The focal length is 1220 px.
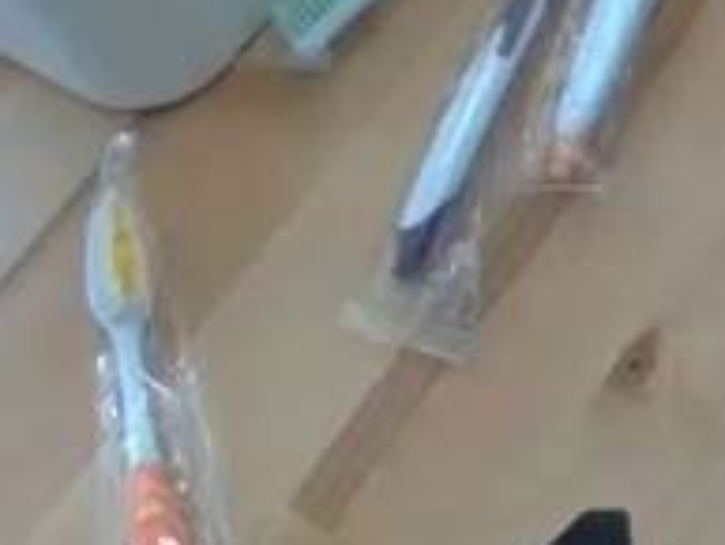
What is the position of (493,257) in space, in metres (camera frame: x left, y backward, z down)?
(-0.031, -0.286, -0.003)

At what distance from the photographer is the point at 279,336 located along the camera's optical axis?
28.8 centimetres

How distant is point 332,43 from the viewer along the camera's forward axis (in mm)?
325

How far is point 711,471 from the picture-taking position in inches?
9.88

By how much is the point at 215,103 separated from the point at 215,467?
97 mm

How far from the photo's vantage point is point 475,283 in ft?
0.931

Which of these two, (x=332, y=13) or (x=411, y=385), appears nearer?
(x=411, y=385)

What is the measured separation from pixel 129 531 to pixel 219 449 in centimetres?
2.5

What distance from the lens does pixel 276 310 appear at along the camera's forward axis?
29.1 cm

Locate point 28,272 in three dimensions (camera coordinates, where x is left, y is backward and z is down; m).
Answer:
(0.077, -0.310, 0.001)

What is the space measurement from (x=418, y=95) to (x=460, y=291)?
0.185 feet

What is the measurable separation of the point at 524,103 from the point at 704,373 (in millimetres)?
83

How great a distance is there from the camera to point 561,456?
26.0cm

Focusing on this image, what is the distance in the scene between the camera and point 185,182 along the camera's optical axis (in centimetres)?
31.4

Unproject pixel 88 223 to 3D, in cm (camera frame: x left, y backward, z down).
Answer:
(6.4, -31.4, -1.1)

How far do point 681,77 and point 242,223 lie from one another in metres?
0.114

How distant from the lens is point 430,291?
28.5 centimetres

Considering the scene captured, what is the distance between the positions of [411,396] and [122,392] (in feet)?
0.213

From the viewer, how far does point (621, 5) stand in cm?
30.4
